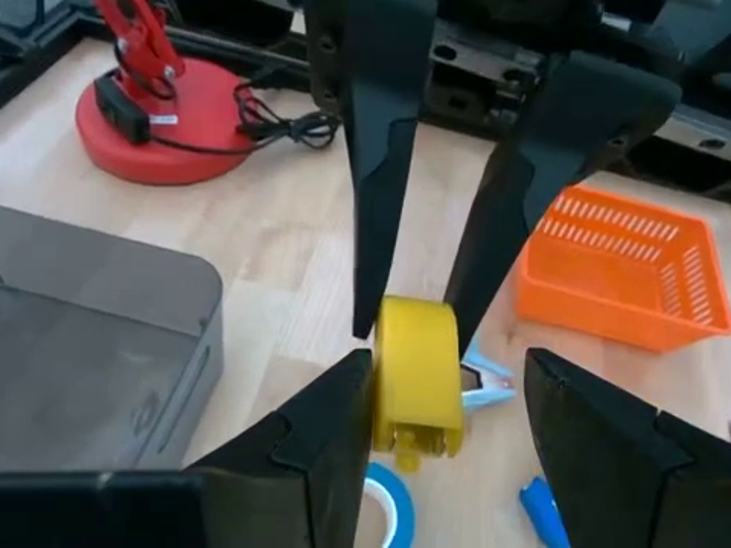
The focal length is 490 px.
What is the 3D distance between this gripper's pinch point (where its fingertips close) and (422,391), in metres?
0.013

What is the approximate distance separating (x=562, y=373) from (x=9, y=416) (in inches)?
12.82

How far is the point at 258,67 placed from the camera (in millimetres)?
492

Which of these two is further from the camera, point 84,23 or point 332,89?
point 84,23

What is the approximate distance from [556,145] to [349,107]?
51 millimetres

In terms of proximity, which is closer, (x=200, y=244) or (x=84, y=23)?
(x=200, y=244)

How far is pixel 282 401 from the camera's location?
31.7cm

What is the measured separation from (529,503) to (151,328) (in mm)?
264

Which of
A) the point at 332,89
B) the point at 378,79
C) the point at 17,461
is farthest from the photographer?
the point at 17,461

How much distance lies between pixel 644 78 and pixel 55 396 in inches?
13.35

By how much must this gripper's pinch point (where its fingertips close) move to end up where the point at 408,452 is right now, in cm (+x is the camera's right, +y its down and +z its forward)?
(-1.0, 1.5, -1.1)

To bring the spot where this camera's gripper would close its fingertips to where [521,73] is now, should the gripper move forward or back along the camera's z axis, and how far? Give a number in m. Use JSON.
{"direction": "forward", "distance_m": 0.025}

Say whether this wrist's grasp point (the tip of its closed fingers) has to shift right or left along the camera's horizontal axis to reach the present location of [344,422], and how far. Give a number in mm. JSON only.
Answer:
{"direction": "left", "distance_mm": 21}

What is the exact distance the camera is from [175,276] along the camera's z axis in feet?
0.951

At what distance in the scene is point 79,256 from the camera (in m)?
0.298

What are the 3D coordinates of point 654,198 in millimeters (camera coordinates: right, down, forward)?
(288, -75, 470)

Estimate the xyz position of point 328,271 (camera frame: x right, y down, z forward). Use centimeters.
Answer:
(-2.8, -0.2, 38.0)

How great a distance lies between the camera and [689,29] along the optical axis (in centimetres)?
64.0

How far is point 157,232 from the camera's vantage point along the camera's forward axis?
1.265 ft

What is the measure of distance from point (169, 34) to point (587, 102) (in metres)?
0.498

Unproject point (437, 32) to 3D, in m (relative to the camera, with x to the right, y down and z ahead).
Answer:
(0.019, -0.064, 0.129)

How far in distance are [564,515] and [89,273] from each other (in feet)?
1.007

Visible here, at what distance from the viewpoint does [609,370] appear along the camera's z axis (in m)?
0.352

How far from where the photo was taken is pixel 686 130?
13.2 centimetres

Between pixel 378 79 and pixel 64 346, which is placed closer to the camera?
pixel 378 79

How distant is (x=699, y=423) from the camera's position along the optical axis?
13.07 inches

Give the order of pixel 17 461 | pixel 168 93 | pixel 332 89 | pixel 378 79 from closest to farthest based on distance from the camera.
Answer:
1. pixel 378 79
2. pixel 332 89
3. pixel 17 461
4. pixel 168 93
